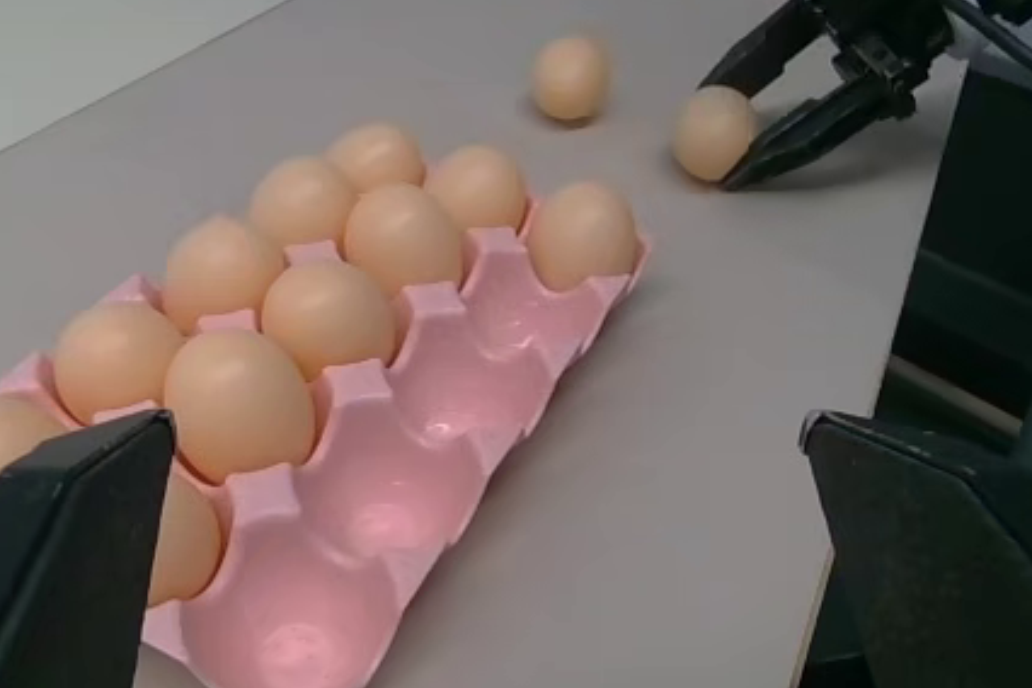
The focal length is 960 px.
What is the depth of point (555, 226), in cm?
32.3
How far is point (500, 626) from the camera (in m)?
0.25
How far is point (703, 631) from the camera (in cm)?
24.8
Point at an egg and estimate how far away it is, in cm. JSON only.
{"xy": [236, 393], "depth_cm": 24.3}
